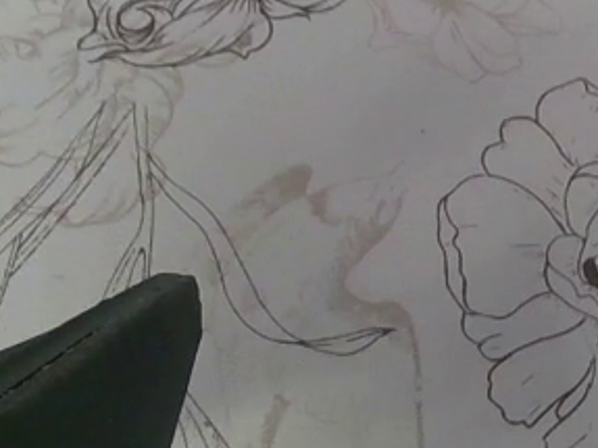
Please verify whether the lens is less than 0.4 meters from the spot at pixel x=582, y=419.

yes

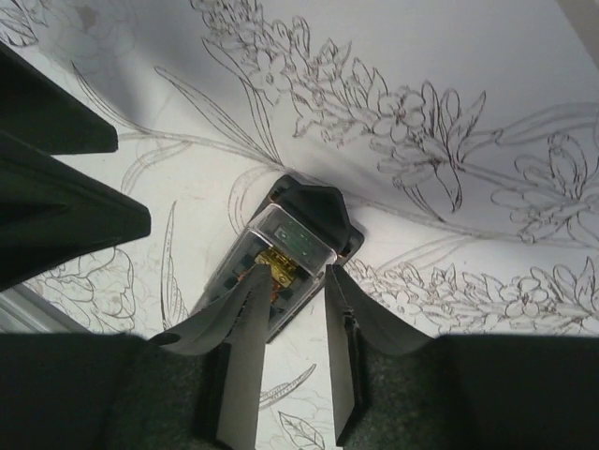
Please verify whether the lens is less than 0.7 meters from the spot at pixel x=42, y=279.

yes

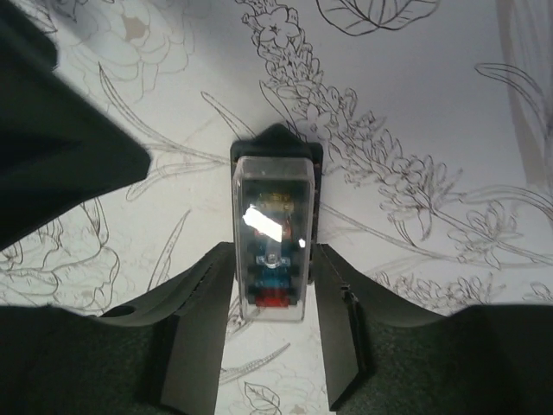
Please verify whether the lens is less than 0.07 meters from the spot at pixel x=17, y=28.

no

